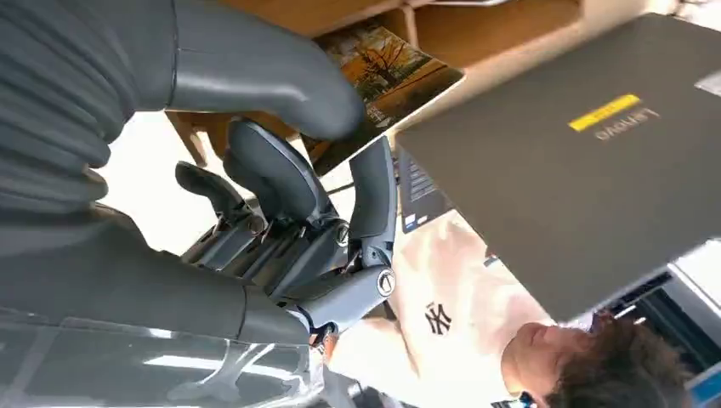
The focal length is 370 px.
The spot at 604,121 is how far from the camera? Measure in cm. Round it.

about 36 centimetres

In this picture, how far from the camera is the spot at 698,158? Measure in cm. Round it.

about 31 centimetres

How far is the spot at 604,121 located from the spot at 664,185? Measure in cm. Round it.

about 9 centimetres

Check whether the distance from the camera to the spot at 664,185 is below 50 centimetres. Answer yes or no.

yes

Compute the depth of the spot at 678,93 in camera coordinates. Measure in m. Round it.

about 0.36 metres

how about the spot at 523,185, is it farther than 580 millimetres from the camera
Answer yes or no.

no

